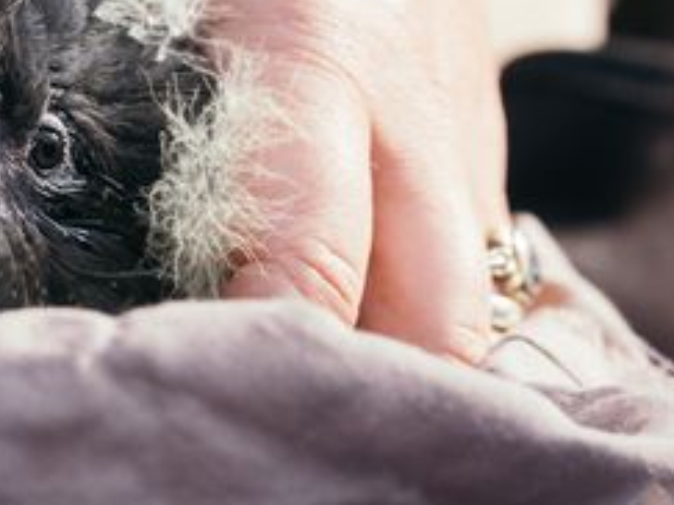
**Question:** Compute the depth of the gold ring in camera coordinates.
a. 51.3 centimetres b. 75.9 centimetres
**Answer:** a

